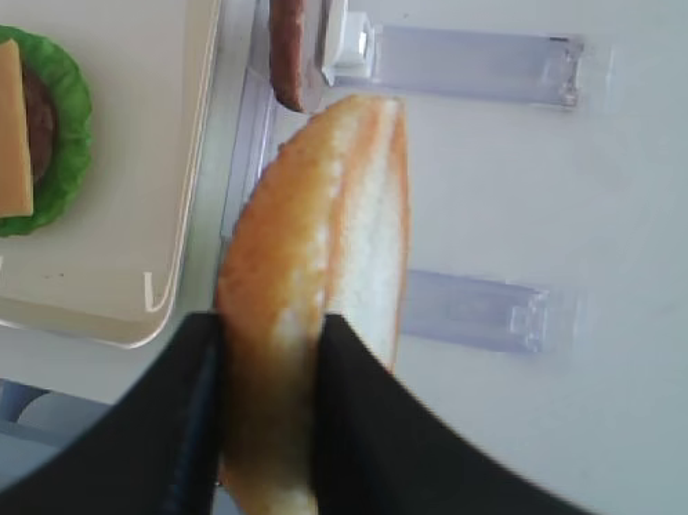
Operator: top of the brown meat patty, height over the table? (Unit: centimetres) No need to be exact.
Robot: 5
